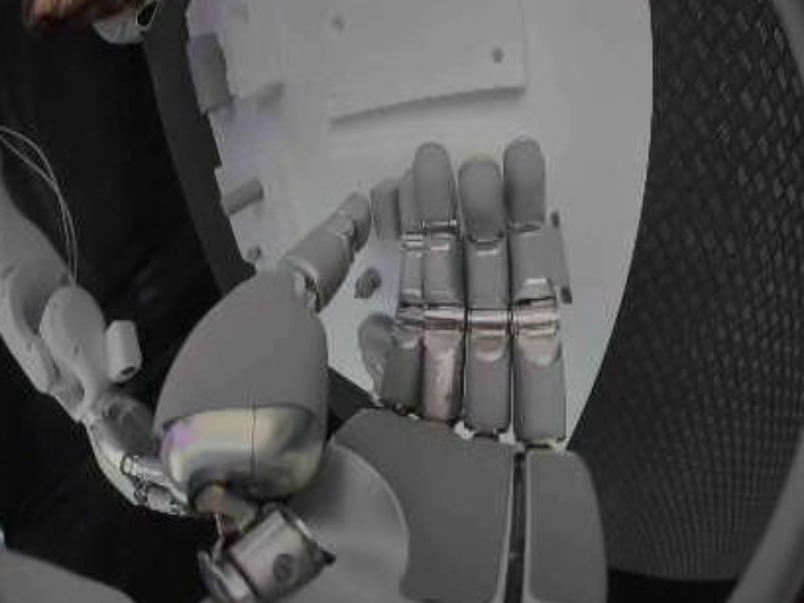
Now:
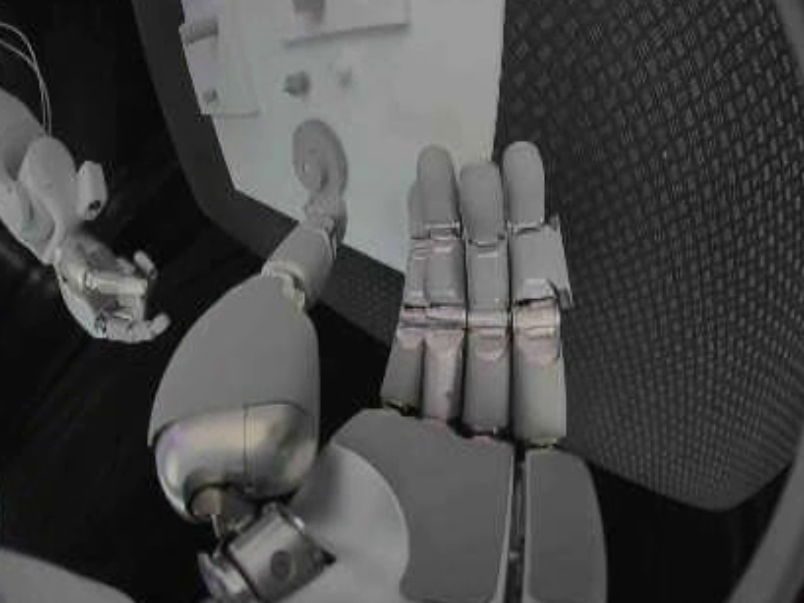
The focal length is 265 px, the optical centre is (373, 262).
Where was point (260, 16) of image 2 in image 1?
[317, 195]
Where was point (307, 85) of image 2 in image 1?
[379, 283]
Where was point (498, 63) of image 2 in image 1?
[609, 309]
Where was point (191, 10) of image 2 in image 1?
[227, 157]
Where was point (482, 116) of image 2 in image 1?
[584, 352]
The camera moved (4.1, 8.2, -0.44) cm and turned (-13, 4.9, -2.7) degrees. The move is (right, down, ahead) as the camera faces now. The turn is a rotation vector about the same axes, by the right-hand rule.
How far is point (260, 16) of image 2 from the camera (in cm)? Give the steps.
In image 1: (317, 195)
Lens distortion: too large to triangulate
Depth by eye ≈ 17.2 cm
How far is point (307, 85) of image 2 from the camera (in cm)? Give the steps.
In image 1: (379, 283)
Lens distortion: too large to triangulate
Depth by eye ≈ 18.9 cm
